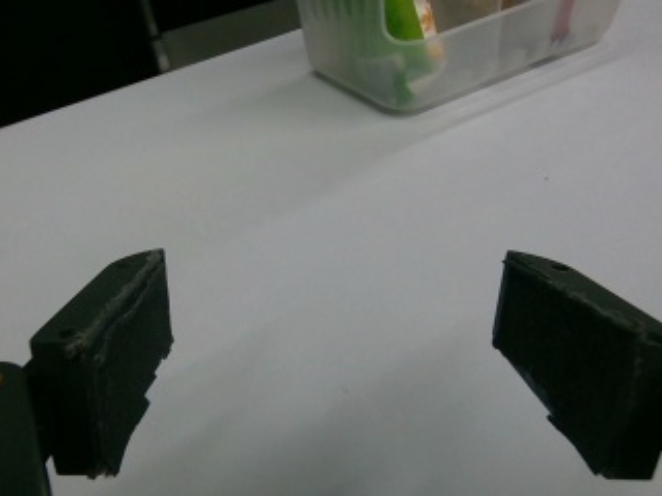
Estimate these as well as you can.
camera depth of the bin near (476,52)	30 centimeters.
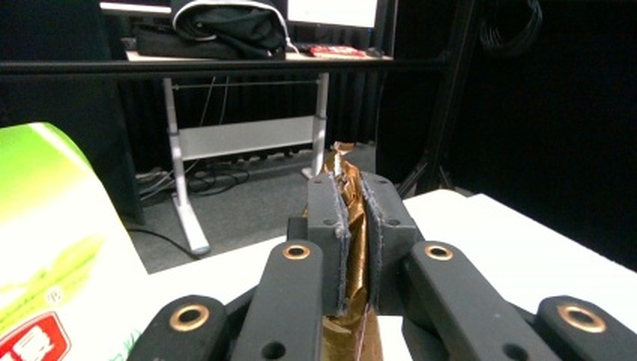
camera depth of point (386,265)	8 centimeters.
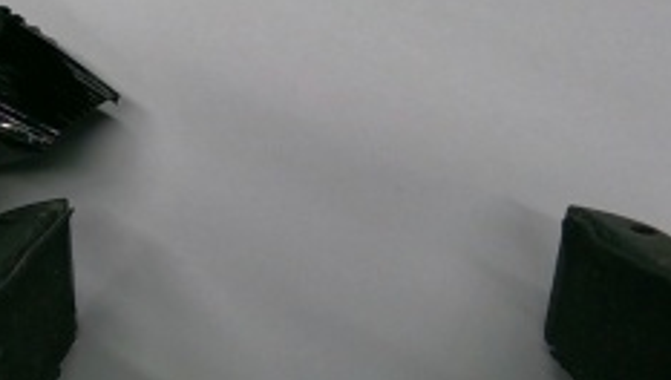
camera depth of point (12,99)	10 centimeters.
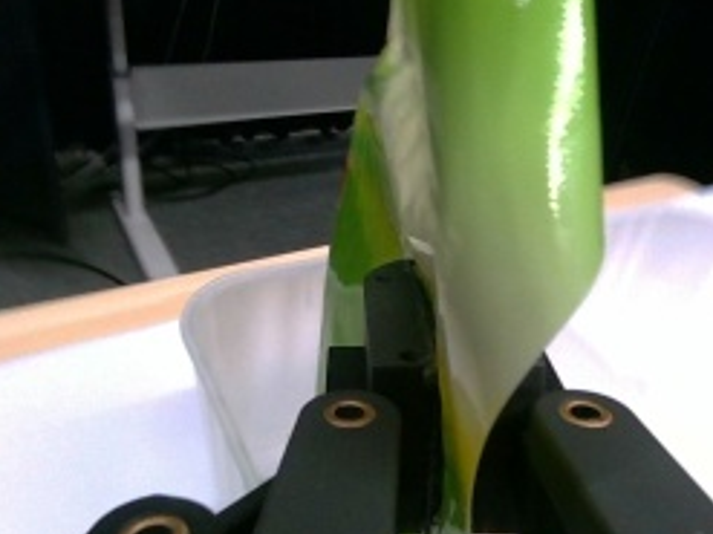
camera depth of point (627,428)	7 centimeters.
